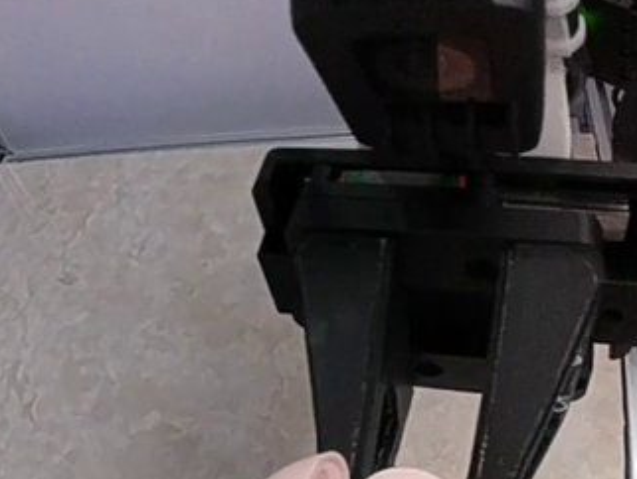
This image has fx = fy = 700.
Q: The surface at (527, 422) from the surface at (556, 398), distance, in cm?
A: about 0.8 centimetres
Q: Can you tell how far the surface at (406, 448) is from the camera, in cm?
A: about 43.7 centimetres
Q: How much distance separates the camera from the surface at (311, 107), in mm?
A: about 743 millimetres
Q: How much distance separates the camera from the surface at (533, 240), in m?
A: about 0.141 metres
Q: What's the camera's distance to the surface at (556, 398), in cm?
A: about 12.7 centimetres
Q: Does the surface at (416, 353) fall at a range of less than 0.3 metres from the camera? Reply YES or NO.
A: YES
